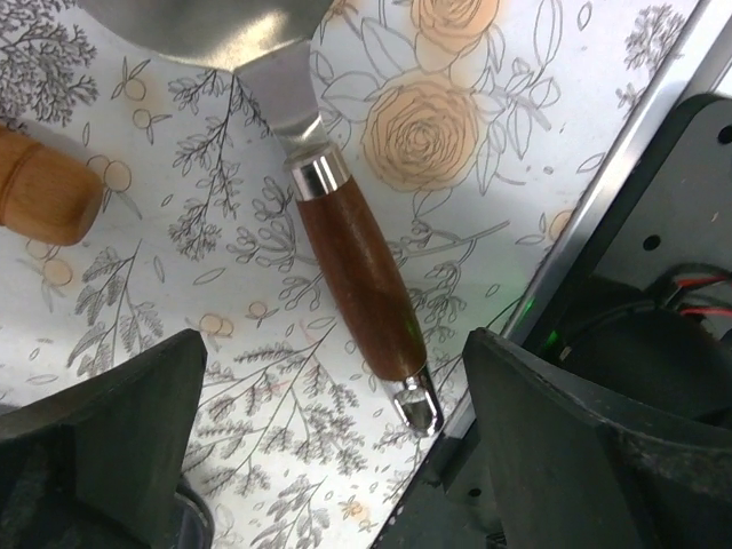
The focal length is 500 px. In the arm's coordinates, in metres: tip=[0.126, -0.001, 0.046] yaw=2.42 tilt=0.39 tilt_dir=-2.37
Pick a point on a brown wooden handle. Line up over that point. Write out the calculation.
Brown wooden handle: at (355, 256)
Going straight down, the gripper lands at: (333, 298)
Offset right in the image ≈ 0.007 m
Offset up in the image ≈ 0.017 m
Image right, in the arm's axes = (cos(yaw), sin(yaw)) = (cos(2.42), sin(2.42)) = (-0.751, 0.661)
Image up, in the arm's axes = (-sin(yaw), cos(yaw)) = (-0.661, -0.751)
Move = offset right × image right + offset up × image up = 0.007 × (-0.751, 0.661) + 0.017 × (-0.661, -0.751) = (-0.016, -0.008) m
Goal = tip + move = (0.126, -0.001) + (-0.016, -0.008) = (0.110, -0.009) m
Length of the move = √((-0.016)² + (-0.008)²) = 0.018 m
Lined up already (within 0.02 m)? 0.018 < 0.02, so yes
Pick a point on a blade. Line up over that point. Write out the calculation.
Blade: at (277, 79)
Going straight down, the gripper lands at: (333, 298)
Offset right in the image ≈ -0.017 m
Offset up in the image ≈ 0.069 m
Image right, in the arm's axes = (cos(yaw), sin(yaw)) = (cos(2.42), sin(2.42)) = (-0.751, 0.661)
Image up, in the arm's axes = (-sin(yaw), cos(yaw)) = (-0.661, -0.751)
Move = offset right × image right + offset up × image up = -0.017 × (-0.751, 0.661) + 0.069 × (-0.661, -0.751) = (-0.033, -0.063) m
Goal = tip + move = (0.126, -0.001) + (-0.033, -0.063) = (0.093, -0.064) m
Length of the move = √((-0.033)² + (-0.063)²) = 0.071 m
Lined up already (within 0.02 m)? 0.071 ≥ 0.02, so no
